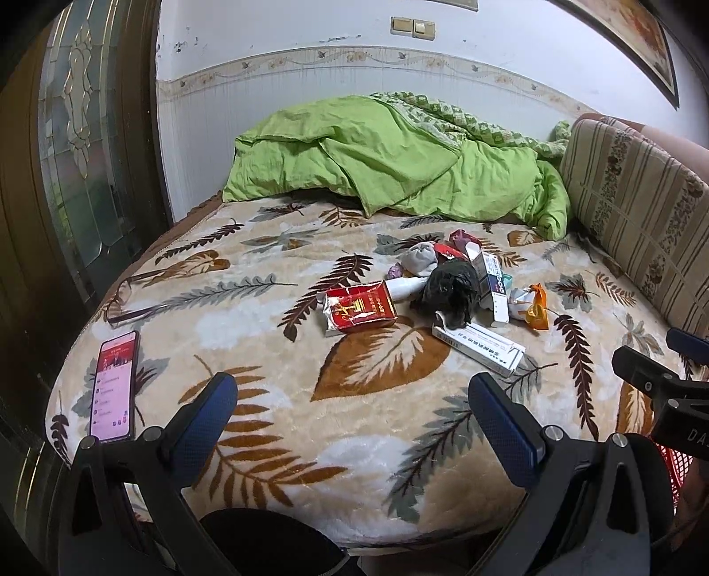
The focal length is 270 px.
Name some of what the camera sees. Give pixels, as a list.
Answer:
- phone (114, 387)

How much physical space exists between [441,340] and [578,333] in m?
0.24

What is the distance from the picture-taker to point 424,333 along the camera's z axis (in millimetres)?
331

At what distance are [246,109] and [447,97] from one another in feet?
2.55

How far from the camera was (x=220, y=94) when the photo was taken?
76.4 centimetres

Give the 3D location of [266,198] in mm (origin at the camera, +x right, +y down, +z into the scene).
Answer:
(-254, -283, 732)

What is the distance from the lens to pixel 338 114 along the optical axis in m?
0.64

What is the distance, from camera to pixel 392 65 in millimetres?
733

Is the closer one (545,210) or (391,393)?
(391,393)

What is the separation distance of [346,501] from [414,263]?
319 millimetres

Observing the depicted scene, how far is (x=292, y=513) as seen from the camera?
160mm

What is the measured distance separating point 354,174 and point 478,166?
38.5 centimetres

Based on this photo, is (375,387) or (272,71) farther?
(272,71)

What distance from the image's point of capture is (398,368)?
278 mm

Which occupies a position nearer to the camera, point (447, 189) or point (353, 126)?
point (353, 126)

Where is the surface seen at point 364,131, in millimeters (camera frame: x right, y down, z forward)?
(29, -426, 618)

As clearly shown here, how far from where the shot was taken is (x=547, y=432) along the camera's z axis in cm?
6.1

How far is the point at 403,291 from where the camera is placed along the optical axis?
0.37m
